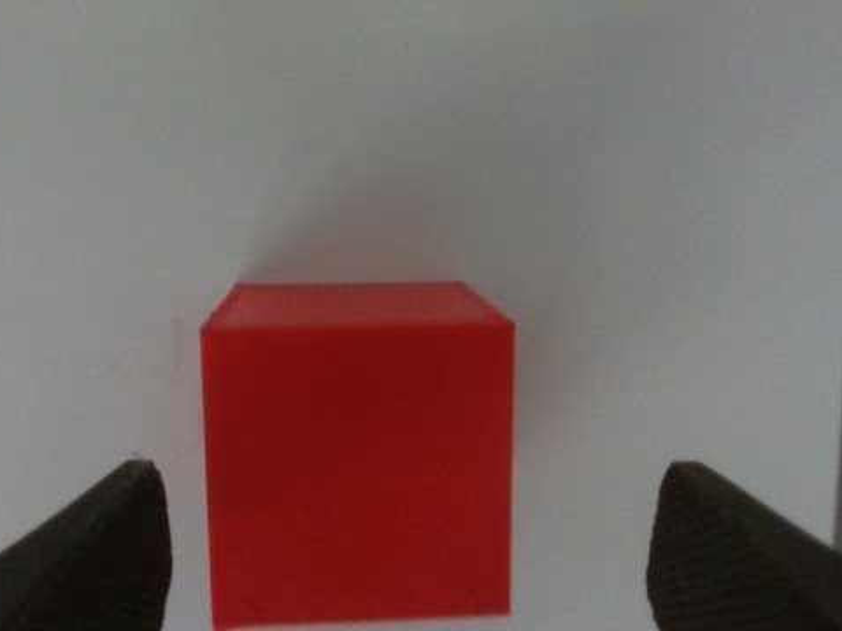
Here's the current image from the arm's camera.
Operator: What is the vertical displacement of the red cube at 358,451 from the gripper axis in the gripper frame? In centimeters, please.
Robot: 1.0 up
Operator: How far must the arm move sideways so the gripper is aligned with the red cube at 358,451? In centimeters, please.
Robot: 0.7 to the left
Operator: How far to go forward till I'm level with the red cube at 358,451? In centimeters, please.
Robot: 0.6
